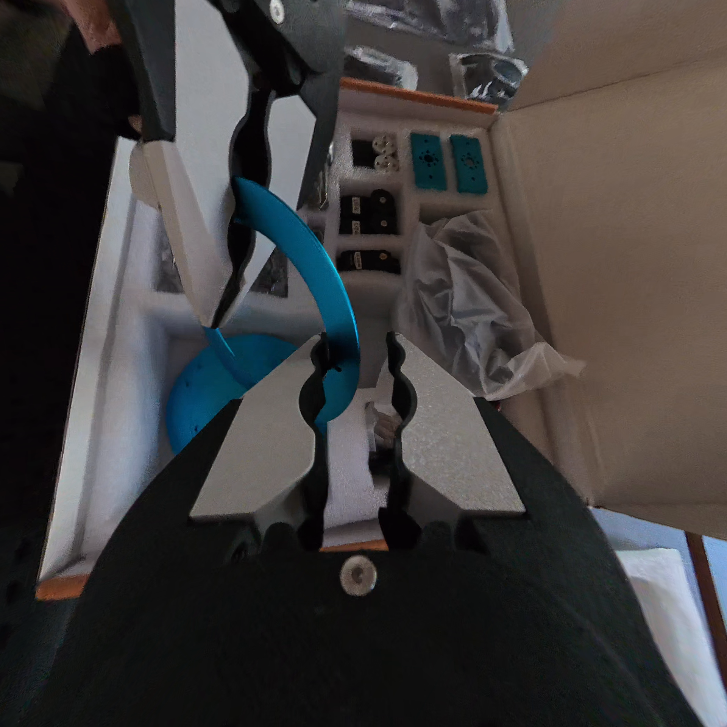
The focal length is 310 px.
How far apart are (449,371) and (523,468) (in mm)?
105

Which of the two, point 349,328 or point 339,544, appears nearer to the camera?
point 349,328

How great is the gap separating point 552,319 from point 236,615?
245 millimetres

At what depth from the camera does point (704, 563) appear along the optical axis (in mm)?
285

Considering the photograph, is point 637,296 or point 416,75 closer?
point 637,296

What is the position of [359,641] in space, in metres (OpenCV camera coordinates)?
(-0.001, 0.039, 0.043)

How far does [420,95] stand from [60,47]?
0.334 meters

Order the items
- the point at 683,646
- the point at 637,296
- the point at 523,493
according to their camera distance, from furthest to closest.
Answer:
the point at 683,646
the point at 637,296
the point at 523,493

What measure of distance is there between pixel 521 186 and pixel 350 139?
14.6 centimetres

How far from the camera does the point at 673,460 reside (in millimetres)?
186

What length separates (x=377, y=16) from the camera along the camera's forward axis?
38.8cm

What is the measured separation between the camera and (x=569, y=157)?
0.246 meters

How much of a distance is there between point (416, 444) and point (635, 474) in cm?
19.5

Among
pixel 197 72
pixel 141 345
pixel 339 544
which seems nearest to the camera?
pixel 197 72

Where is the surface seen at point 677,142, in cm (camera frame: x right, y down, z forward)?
(23.6, -16.6, 22.9)

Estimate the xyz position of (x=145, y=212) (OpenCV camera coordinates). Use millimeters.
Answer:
(-145, -100, 202)

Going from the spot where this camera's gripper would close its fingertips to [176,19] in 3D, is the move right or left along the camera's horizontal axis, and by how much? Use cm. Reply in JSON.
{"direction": "left", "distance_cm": 5.1}

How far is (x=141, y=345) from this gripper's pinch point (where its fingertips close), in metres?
0.140

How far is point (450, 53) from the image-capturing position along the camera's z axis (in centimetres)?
38.5

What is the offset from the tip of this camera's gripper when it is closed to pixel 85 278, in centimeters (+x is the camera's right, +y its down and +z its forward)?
(-21.1, -5.2, 8.0)

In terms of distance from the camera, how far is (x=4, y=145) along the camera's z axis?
1.140ft

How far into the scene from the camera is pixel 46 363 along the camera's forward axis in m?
0.214

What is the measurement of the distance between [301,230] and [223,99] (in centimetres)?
4.7

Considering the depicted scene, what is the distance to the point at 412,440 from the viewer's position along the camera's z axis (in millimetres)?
80

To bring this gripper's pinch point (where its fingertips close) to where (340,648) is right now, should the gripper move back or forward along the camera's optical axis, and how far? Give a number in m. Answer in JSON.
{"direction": "back", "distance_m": 0.111}

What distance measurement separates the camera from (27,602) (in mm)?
181

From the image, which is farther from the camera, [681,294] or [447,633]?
[681,294]
